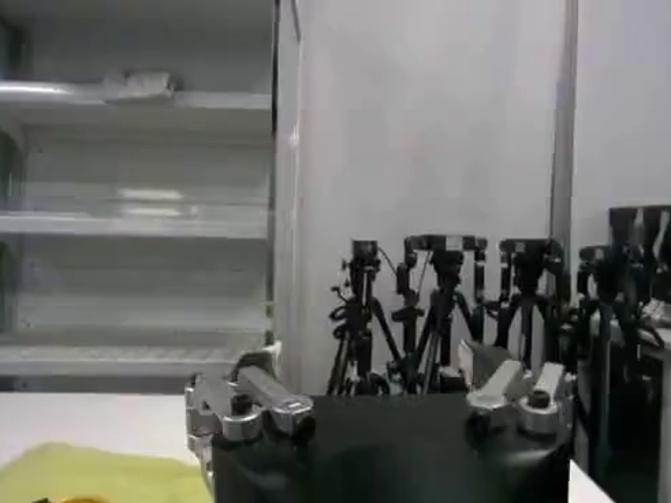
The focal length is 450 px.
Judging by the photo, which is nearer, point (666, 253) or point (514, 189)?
point (666, 253)

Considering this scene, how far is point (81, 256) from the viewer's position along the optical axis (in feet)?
5.183

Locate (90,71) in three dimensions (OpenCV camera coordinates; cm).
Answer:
(-85.0, -62.5, 163.5)

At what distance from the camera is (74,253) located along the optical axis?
158.0cm

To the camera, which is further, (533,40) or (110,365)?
(533,40)

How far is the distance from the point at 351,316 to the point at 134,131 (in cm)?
98.7

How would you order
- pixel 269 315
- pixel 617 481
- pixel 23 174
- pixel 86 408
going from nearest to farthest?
pixel 86 408
pixel 269 315
pixel 617 481
pixel 23 174

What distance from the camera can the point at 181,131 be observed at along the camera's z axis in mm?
1576

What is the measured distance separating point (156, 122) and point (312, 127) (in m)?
0.586

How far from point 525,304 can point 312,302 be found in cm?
78.9

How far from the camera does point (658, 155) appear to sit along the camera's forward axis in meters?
1.817

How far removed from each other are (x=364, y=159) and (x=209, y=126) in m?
0.613

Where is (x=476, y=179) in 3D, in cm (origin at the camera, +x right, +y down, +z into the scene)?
(57.8, -29.3, 182.6)

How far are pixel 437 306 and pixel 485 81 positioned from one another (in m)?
1.021

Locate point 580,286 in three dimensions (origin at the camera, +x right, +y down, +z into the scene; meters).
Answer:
(0.870, 0.124, 1.547)

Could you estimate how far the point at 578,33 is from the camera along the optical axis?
5.957ft

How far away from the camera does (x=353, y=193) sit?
1803 millimetres

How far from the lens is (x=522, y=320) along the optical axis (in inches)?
53.33

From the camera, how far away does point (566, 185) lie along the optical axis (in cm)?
181.6

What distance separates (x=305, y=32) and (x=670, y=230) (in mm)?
1506

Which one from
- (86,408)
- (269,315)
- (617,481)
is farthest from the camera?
(617,481)

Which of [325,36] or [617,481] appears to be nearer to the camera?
[617,481]

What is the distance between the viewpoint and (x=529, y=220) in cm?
183.5
